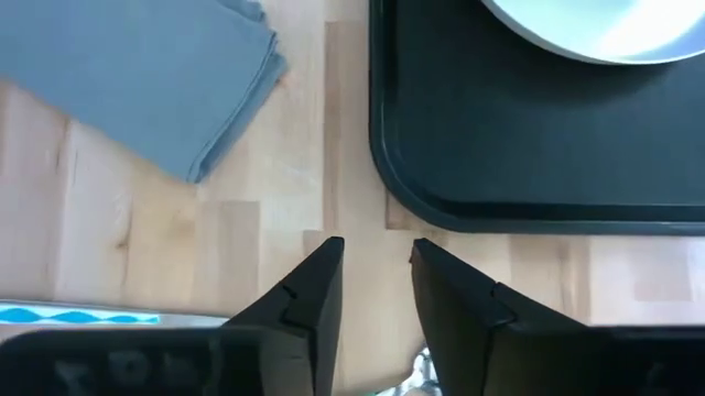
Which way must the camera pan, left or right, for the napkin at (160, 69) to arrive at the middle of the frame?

left

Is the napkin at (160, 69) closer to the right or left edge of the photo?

left

